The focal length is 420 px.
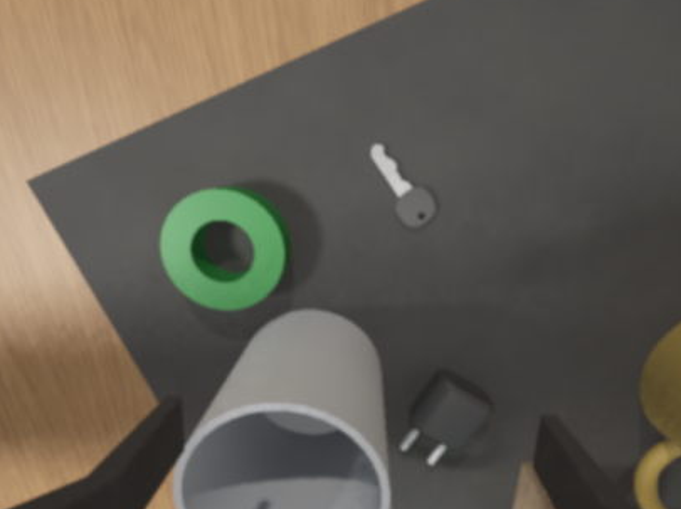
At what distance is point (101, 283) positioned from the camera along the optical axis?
237 mm

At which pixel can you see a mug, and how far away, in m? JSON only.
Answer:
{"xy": [293, 464], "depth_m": 0.221}

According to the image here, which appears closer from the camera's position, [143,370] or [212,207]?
[212,207]

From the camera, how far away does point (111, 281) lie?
23.7 centimetres

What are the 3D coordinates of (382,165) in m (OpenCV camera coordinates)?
(0.022, -0.045, 0.211)

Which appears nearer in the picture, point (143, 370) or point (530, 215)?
point (530, 215)

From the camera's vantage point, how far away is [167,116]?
215mm

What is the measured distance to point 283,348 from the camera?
0.19m

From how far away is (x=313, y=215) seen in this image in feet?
0.73

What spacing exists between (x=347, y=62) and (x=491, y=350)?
17.1 cm

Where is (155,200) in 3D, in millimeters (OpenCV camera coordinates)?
(-96, -28, 225)

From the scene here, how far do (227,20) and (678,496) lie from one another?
377 mm

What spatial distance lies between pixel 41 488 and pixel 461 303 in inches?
11.45

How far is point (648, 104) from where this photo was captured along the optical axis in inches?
7.85

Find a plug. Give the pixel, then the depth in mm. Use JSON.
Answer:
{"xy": [449, 414], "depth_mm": 218}

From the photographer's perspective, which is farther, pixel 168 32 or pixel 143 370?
pixel 143 370

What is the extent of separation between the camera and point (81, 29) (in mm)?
210

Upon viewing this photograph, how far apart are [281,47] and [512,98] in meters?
0.11

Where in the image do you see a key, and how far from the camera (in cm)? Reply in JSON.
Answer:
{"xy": [406, 194], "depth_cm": 21.3}

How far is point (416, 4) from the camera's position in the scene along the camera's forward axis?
19.7cm
